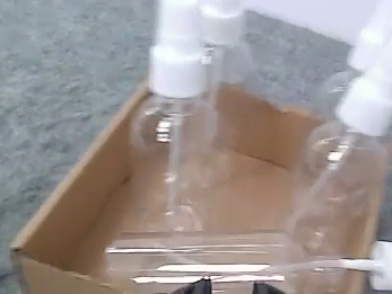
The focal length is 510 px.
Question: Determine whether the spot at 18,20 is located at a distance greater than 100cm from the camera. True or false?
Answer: False

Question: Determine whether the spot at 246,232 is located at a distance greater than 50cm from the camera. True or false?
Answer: False

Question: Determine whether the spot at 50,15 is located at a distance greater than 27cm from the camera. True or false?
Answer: True

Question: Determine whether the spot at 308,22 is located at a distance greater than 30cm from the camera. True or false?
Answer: True

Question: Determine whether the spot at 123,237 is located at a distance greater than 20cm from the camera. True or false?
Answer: True

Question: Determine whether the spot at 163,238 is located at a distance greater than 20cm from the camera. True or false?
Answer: True

